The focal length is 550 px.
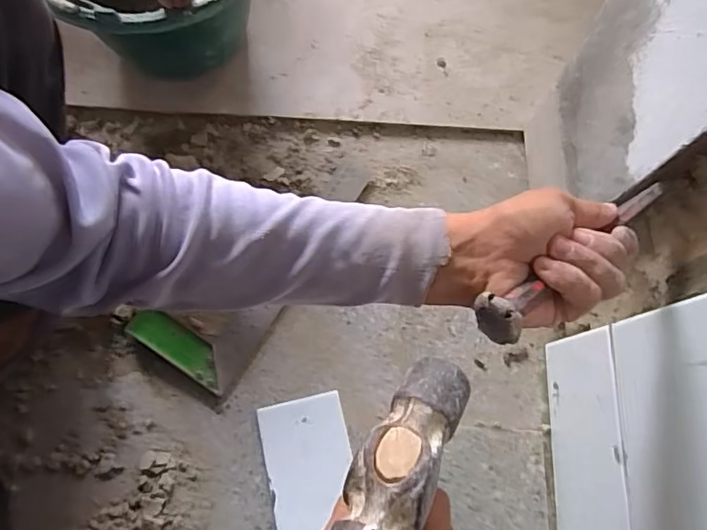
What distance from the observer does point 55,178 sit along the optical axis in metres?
0.271

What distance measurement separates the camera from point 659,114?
38.5 cm

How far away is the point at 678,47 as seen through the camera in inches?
14.30

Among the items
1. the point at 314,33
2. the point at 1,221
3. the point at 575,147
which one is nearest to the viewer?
the point at 1,221

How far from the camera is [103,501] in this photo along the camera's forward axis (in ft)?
1.799

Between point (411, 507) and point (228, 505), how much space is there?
38.6 cm

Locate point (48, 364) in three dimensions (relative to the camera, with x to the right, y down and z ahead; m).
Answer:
(-0.325, 0.104, 0.578)

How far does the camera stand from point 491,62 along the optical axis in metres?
0.689

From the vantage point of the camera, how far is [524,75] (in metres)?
0.684

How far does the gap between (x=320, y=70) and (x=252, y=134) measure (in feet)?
0.393

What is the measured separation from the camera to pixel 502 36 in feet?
2.282

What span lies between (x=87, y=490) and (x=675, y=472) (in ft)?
1.801

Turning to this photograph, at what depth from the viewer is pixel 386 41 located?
68.2cm

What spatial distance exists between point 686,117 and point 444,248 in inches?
7.17

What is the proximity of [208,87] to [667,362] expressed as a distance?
0.575 meters

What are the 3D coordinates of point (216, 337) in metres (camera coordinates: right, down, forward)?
(-0.148, 0.075, 0.588)

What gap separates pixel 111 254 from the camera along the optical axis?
0.320 m

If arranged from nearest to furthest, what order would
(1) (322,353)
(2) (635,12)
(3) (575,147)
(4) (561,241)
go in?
(4) (561,241)
(2) (635,12)
(3) (575,147)
(1) (322,353)

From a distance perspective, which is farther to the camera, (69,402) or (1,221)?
(69,402)

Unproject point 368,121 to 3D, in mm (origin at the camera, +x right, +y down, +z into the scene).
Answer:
(18, -177, 655)

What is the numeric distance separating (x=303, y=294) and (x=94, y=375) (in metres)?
0.357

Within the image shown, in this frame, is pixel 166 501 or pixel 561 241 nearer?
pixel 561 241

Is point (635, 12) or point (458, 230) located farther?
point (635, 12)
